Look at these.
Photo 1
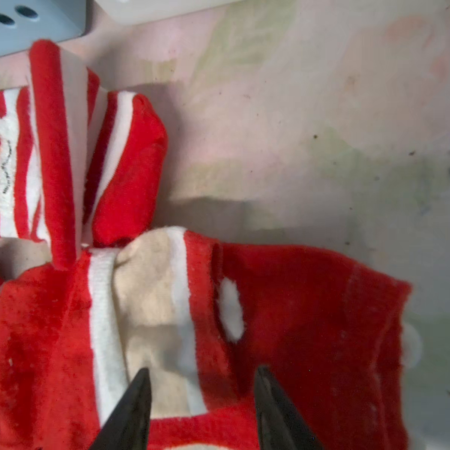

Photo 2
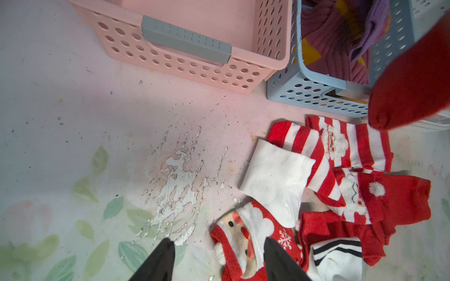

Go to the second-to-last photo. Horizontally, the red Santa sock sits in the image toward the left.
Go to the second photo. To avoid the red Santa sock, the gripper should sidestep left.
